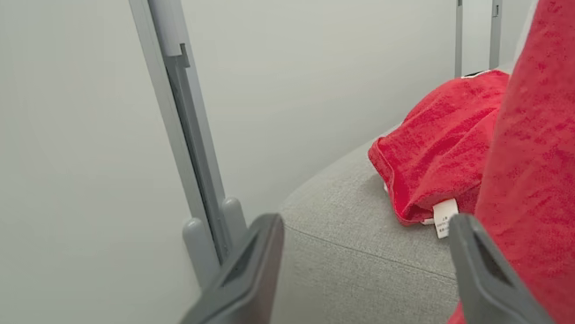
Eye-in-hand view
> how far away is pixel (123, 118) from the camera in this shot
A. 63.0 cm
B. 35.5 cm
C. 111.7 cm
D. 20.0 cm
A
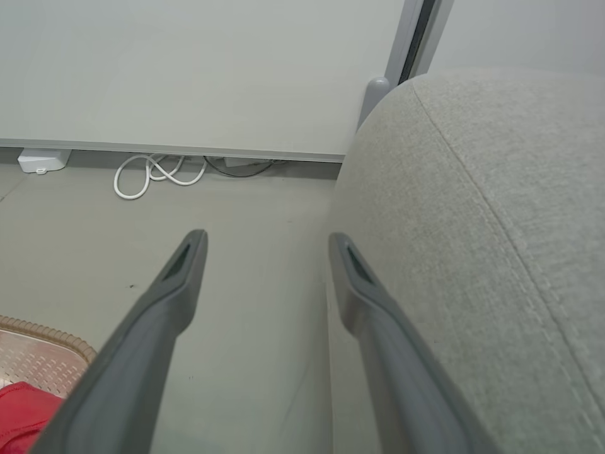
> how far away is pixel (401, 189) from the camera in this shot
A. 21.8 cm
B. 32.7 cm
A
